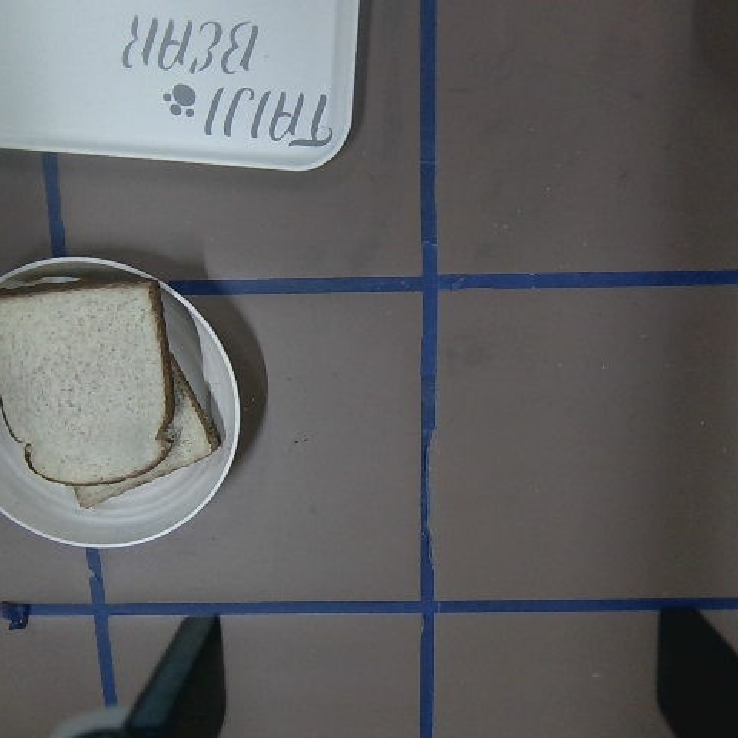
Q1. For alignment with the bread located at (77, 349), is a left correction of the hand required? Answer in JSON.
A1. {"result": true}

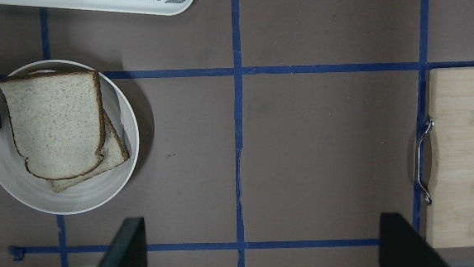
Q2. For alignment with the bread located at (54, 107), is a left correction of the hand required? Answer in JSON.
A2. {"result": true}

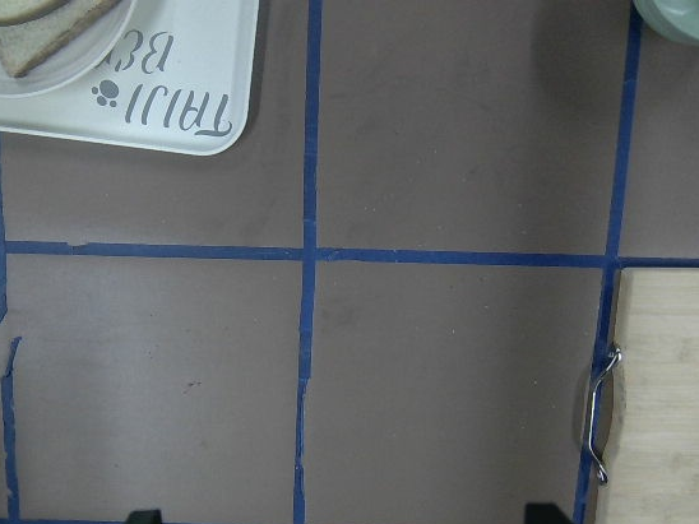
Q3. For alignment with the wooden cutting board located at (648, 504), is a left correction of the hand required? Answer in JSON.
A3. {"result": false}

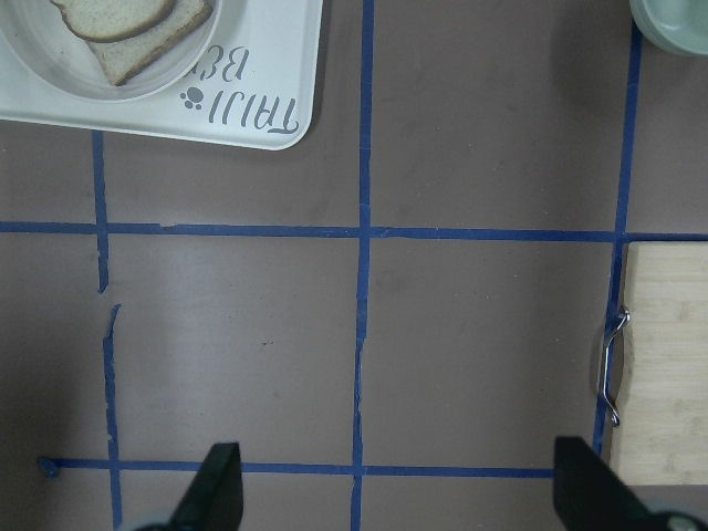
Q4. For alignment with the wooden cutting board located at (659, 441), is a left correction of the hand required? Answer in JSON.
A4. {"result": false}

